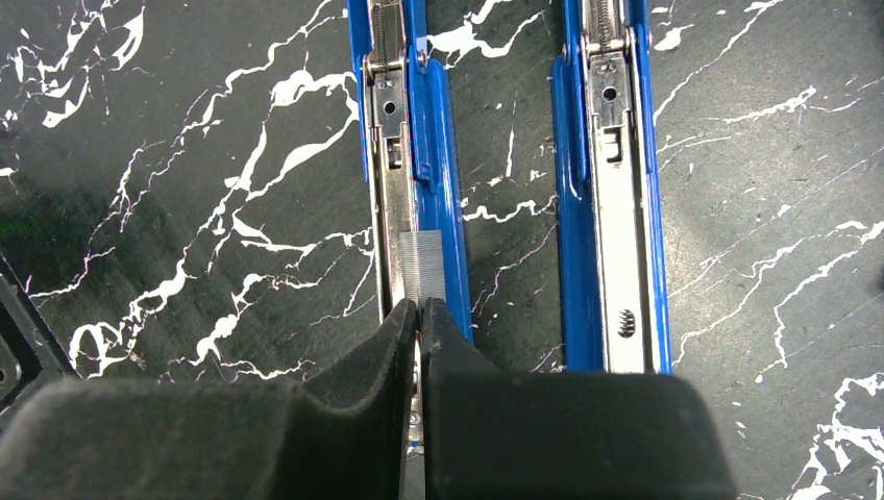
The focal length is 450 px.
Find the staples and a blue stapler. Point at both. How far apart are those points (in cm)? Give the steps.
Staples: at (420, 266), depth ≈ 15.2 cm
Blue stapler: at (433, 156), depth ≈ 16.0 cm
Difference across the image ≈ 3.9 cm
Depth difference = 16.0 - 15.2 = 0.8 cm
Total distance = √(difference across the image² + depth difference²) = √(3.9² + 0.8²) = 4.0 cm
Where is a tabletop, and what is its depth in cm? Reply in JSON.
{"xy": [209, 125], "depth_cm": 20.2}
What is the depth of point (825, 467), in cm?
15.4
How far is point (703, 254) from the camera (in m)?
0.16
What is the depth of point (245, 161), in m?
0.20
